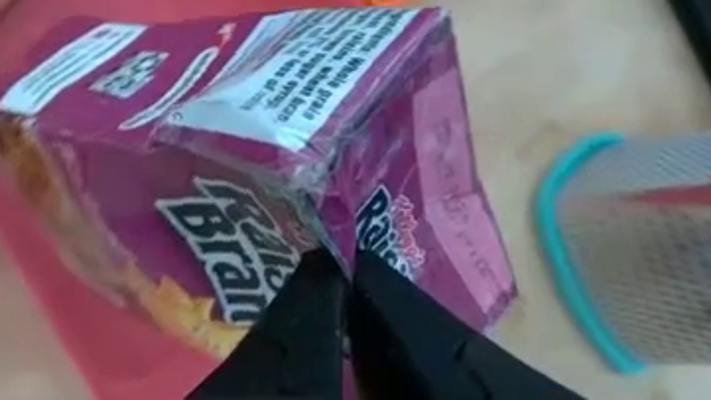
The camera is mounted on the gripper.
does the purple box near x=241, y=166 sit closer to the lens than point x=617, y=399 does yes
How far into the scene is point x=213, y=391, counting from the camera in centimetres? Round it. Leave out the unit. 6
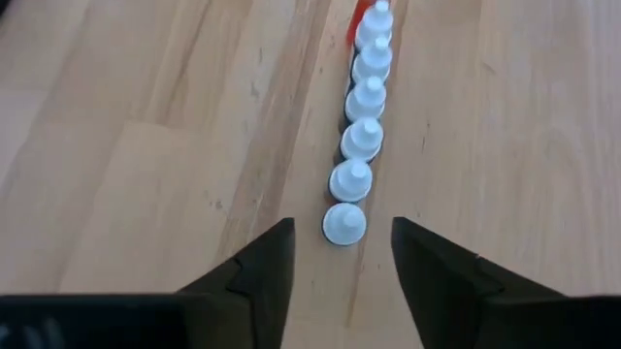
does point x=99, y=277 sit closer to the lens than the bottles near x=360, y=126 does no
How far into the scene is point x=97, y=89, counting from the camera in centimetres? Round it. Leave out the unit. 17
